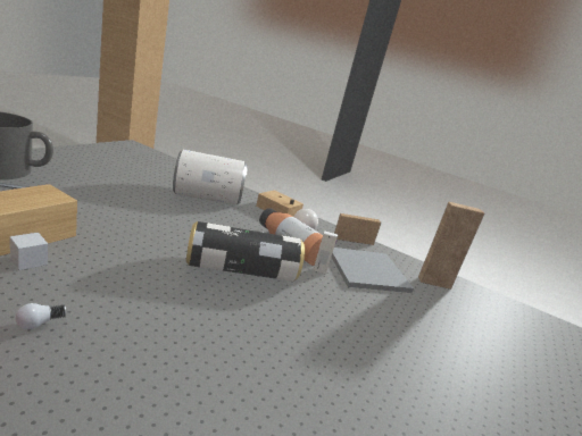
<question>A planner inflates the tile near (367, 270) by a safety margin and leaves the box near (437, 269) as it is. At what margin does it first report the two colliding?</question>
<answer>2.9 centimeters</answer>
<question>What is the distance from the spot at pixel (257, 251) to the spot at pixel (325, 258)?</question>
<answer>10.7 centimeters</answer>
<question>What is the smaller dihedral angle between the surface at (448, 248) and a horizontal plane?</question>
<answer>90 deg</answer>
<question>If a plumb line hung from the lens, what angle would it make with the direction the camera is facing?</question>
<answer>68 deg</answer>
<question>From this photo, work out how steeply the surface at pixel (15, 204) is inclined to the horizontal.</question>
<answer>1 deg</answer>
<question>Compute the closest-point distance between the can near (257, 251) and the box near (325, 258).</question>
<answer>2.8 centimeters</answer>
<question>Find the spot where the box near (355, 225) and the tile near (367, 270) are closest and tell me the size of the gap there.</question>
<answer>4.1 centimeters</answer>
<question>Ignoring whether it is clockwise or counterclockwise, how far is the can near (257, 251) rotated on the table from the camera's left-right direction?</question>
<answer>5 deg</answer>
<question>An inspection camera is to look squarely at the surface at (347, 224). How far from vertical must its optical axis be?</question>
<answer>89 deg</answer>
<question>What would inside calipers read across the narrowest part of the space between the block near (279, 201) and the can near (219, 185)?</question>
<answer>2.9 centimeters</answer>
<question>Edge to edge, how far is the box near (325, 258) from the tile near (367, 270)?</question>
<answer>2.0 centimeters</answer>
